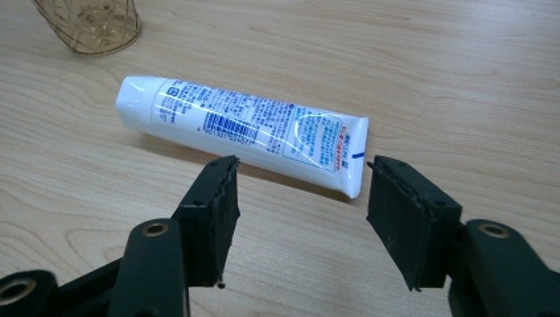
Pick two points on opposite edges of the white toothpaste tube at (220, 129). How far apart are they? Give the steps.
Physical size: about 15.4 cm
Endpoints: (116, 108), (363, 158)
Size in pixels = sqrt((363 - 116)^2 + (158 - 108)^2) = 252 px
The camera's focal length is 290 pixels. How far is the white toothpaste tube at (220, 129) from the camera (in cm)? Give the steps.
Distance from the camera = focal length * physical size / size in pixels = 290 * 15.4 / 252 = 17.7 cm
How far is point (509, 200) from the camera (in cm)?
16.4
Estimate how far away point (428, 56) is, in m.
0.241
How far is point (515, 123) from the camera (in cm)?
19.6
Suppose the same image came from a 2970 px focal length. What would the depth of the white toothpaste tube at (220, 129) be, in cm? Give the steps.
Distance from the camera = focal length * physical size / size in pixels = 2970 * 15.4 / 252 = 181.5 cm
